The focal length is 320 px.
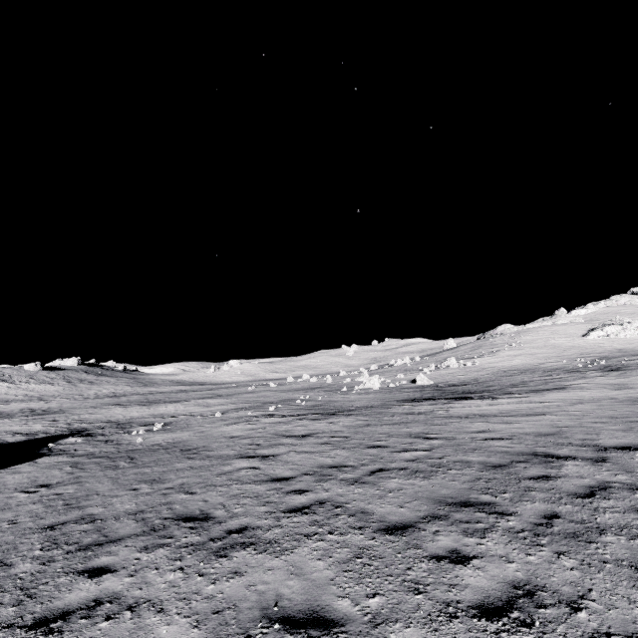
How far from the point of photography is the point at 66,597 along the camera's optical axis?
4.78m

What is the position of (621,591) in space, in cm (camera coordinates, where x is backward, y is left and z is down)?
(-387, -367, 330)

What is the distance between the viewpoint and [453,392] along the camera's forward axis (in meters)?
26.0

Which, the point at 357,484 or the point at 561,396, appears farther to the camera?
the point at 561,396

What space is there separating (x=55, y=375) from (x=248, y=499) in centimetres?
8879

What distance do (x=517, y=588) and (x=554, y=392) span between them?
70.7 feet

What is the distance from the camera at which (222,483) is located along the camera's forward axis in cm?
909

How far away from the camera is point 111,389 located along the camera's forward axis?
2419 inches

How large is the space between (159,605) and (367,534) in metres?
3.31

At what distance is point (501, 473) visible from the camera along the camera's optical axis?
25.9 ft

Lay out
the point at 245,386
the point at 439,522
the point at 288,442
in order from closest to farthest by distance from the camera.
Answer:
the point at 439,522 → the point at 288,442 → the point at 245,386

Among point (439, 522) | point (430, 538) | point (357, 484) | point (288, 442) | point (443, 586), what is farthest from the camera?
point (288, 442)

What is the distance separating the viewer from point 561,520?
551cm

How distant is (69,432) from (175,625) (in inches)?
960

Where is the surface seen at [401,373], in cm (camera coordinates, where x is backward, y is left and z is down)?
(-5003, -1290, 852)

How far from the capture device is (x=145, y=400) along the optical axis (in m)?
41.2

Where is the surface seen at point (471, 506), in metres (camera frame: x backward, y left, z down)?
(-6.30, -3.00, 3.71)

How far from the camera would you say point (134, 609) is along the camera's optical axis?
4371mm

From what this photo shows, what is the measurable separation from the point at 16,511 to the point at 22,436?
17.2m

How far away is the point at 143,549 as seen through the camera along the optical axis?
5.93 meters

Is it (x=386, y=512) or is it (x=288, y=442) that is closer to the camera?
(x=386, y=512)

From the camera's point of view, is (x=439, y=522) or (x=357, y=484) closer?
(x=439, y=522)

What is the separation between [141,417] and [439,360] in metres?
48.1
